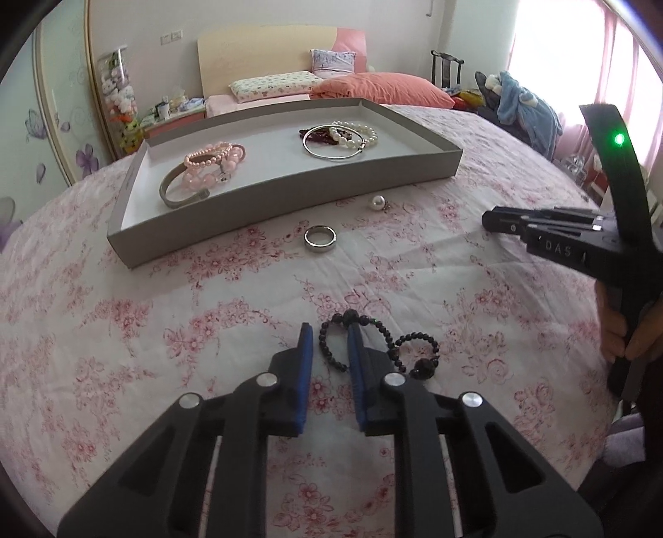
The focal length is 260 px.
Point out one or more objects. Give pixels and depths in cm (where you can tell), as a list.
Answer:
- black bead bracelet [375, 346]
- bedspread [166, 331]: 12.3 cm
- tray [290, 195]: 17.3 cm
- bangle [332, 145]

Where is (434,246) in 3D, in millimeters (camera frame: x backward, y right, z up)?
(-174, 75, 17)

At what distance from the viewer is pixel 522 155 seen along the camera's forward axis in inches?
14.26

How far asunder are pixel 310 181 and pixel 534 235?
15.3 cm

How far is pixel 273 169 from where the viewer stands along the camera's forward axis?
0.230 metres

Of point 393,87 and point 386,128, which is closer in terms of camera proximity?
point 386,128

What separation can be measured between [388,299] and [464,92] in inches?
99.25

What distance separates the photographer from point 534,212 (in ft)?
0.522

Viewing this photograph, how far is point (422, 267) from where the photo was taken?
16.2cm

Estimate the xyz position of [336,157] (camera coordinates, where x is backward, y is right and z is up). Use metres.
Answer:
(-0.245, 0.006, 0.117)

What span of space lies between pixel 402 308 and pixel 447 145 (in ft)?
0.674

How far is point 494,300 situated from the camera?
0.484ft

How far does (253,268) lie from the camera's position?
0.155m

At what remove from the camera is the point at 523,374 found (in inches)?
4.46

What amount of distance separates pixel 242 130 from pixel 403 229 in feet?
0.830

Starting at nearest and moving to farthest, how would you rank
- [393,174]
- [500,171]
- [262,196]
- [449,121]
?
[262,196] < [393,174] < [500,171] < [449,121]

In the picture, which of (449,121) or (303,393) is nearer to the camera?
(303,393)

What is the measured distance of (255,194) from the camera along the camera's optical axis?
0.158 meters
